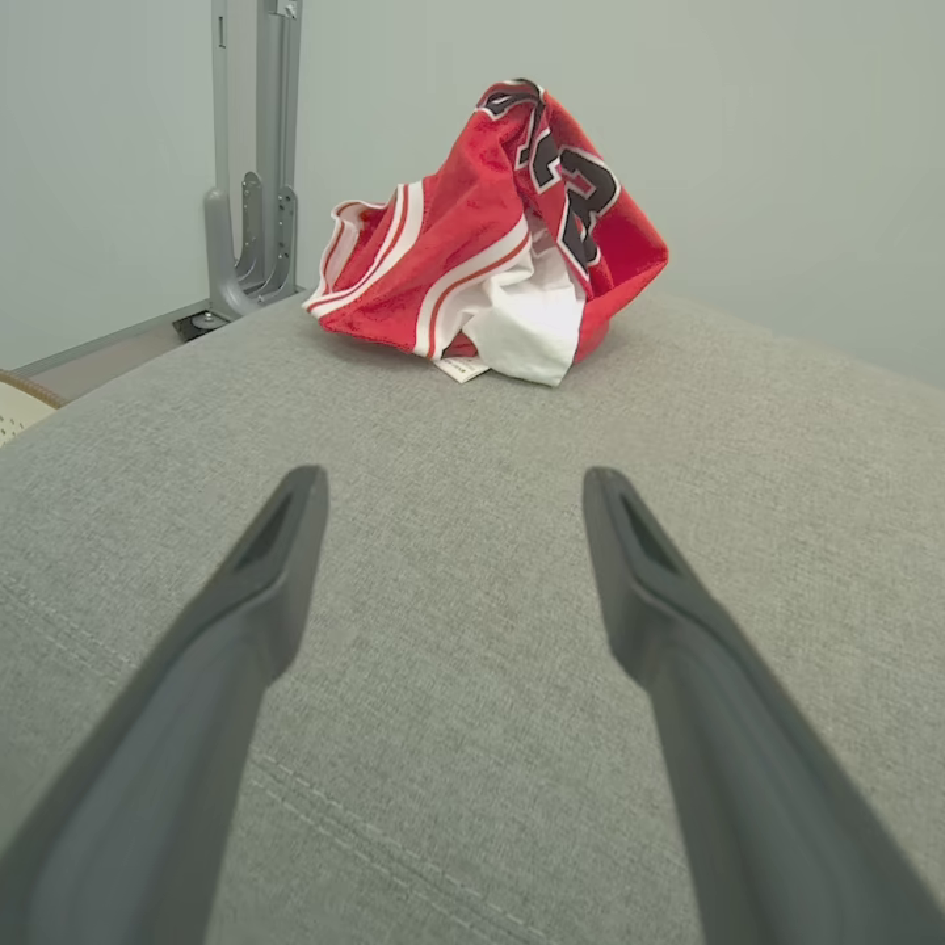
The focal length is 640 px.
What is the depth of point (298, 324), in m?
0.35
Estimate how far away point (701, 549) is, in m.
0.25
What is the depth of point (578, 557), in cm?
24.3
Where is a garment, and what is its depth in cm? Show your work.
Position in the image: (491, 267)
Edges: (386, 343), (609, 168)
Size in the image = √((609 − 386)² + (343 − 168)²) = 283 px
Physical size ≈ 15.0 cm
Depth = focal length × physical size ÷ size in the image = 640 × 15.0 ÷ 283 = 33.9 cm
